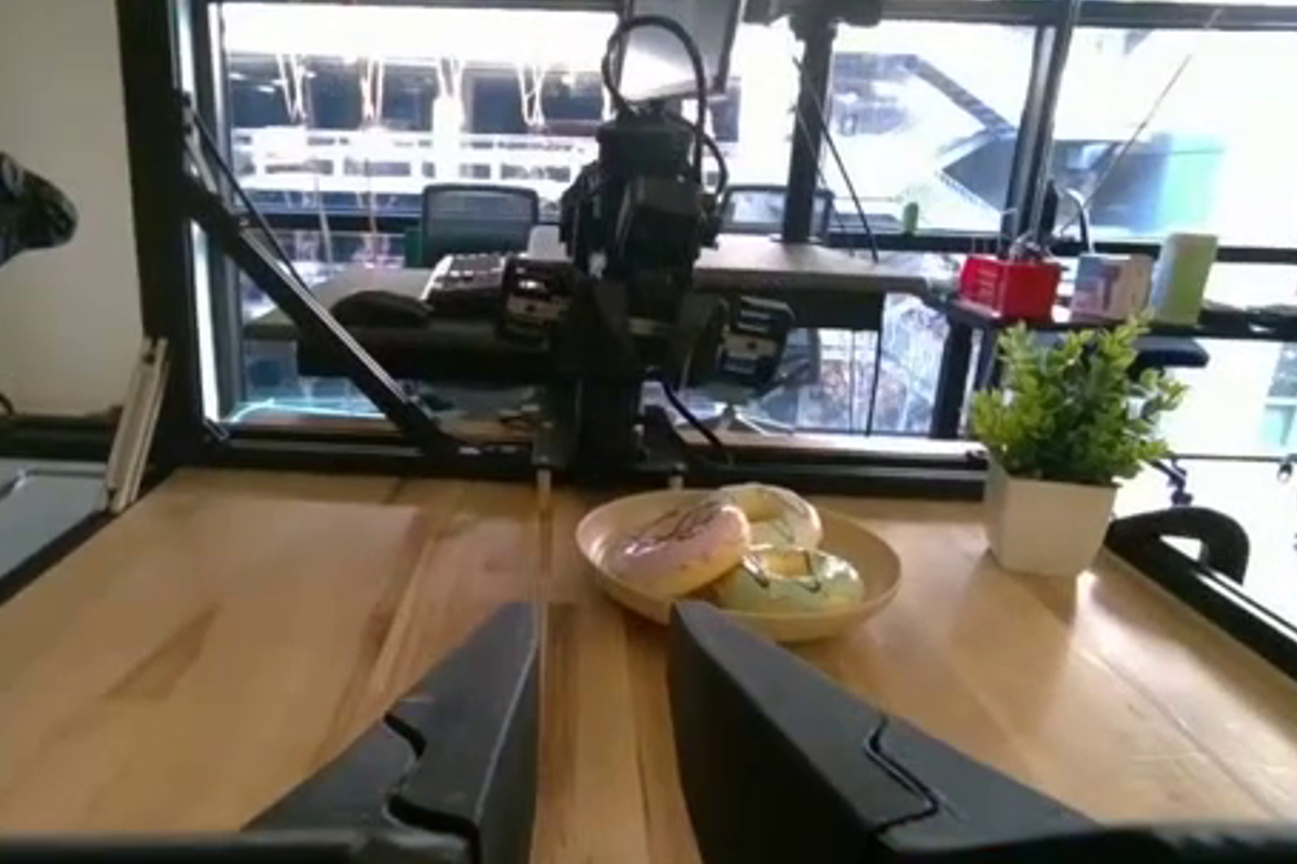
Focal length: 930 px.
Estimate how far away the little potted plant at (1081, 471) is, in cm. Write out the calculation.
Actual size: about 15.3 cm
Endpoints: (1075, 335), (1086, 565)
Apparent size = sqrt((1086 - 1075)^2 + (565 - 335)^2) = 230 px
Depth = focal length * actual size / apparent size = 930 * 15.3 / 230 = 61.9 cm
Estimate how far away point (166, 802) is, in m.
0.375
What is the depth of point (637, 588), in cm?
52.7
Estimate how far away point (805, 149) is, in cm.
149.5
